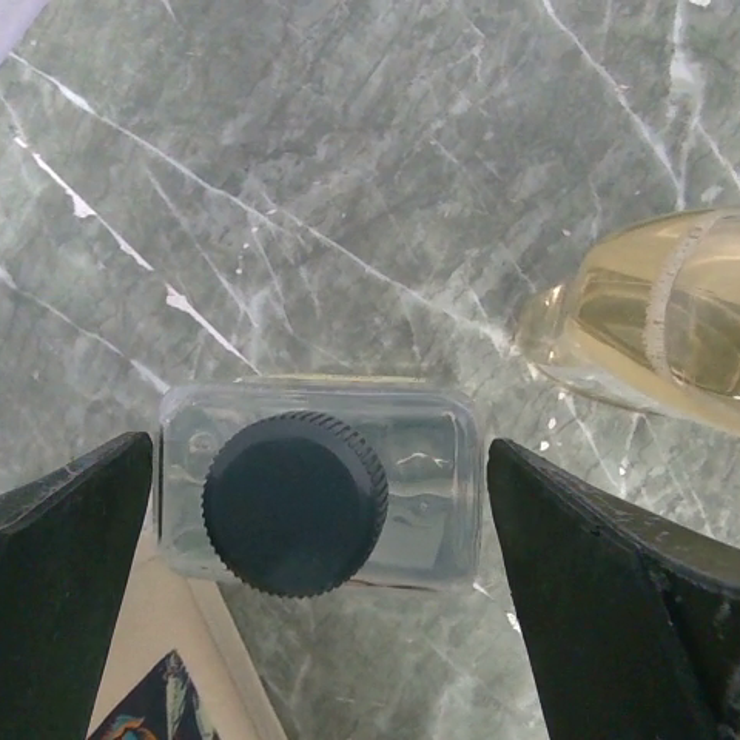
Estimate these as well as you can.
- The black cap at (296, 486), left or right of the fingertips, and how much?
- For the black cap at (296, 486): 0.6 centimeters to the left.
